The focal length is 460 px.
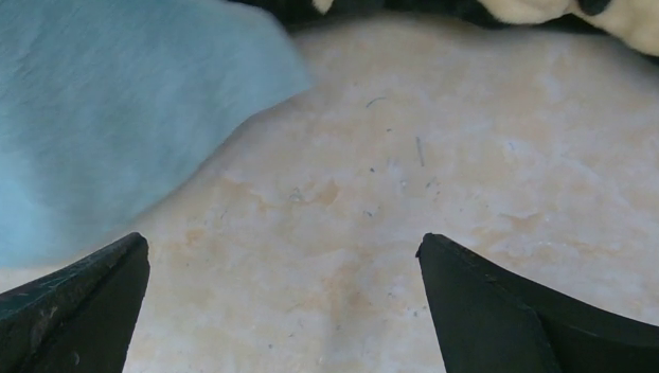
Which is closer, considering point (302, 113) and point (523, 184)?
point (523, 184)

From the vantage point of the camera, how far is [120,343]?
0.123 m

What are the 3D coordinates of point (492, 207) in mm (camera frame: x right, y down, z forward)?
(115, 15, 335)

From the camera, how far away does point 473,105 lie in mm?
359

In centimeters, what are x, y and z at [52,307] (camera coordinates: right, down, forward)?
(-5.4, 2.4, 8.6)

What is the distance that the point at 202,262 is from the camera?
13.80 inches

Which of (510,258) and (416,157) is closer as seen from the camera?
(510,258)

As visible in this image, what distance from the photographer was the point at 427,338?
0.315 meters

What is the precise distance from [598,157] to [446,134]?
0.105m

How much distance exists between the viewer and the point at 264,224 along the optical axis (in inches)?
13.91

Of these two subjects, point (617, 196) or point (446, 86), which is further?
point (446, 86)

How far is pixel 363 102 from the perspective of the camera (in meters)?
0.372

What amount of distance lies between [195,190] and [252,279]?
0.089 meters

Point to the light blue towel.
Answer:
[7,101]

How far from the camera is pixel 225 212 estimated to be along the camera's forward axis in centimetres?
36.0

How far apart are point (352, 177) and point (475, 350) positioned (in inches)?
9.86

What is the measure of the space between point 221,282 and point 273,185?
84 millimetres

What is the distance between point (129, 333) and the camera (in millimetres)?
128
